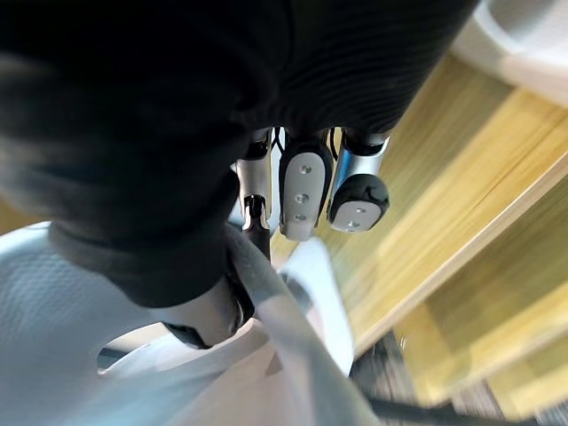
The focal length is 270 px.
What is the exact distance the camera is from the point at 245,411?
4.13 inches

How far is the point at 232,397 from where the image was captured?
0.365 ft

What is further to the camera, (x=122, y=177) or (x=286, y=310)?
(x=286, y=310)

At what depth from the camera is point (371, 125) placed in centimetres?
7.4

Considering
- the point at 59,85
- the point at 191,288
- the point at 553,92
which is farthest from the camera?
the point at 553,92

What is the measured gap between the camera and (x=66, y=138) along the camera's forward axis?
40 mm

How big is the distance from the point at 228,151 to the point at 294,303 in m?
0.054

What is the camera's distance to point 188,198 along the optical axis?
53 mm

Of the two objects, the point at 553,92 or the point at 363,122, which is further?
the point at 553,92

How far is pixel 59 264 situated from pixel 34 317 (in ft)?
0.081

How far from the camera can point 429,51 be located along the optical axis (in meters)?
0.053

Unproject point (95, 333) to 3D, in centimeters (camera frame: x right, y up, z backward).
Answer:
(-7.6, -4.6, -11.1)

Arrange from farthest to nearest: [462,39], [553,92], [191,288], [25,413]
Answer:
1. [462,39]
2. [553,92]
3. [25,413]
4. [191,288]

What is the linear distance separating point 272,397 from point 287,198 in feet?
0.250

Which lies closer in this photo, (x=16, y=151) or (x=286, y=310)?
(x=16, y=151)

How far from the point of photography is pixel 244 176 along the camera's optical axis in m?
0.116

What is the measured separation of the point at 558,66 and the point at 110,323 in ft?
0.752

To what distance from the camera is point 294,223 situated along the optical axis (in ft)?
0.421

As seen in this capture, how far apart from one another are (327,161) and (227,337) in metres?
0.072

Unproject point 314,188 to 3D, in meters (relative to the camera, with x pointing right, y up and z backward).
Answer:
(0.015, 0.014, -0.108)

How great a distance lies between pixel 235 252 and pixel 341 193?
49 millimetres

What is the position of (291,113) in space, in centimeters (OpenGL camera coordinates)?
(0.4, 2.7, -6.6)

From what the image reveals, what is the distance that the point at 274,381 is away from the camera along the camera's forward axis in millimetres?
101
